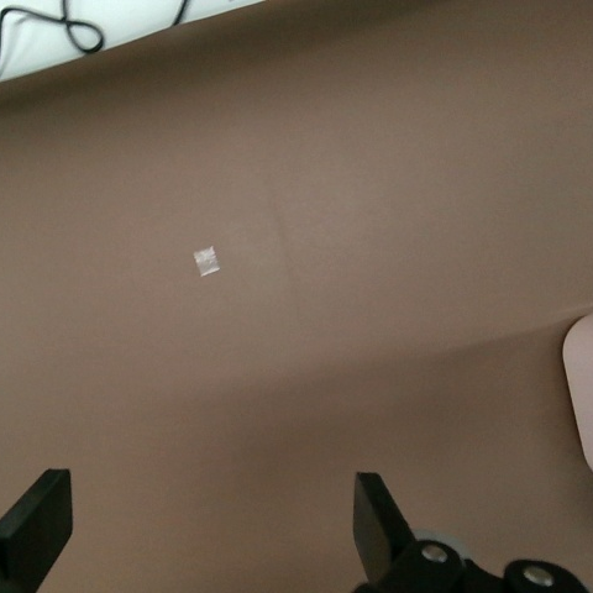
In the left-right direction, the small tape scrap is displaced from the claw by 3.3 centimetres to the left.
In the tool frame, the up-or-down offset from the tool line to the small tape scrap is 7.3 centimetres up.
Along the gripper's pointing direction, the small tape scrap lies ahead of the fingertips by 40.4 centimetres.
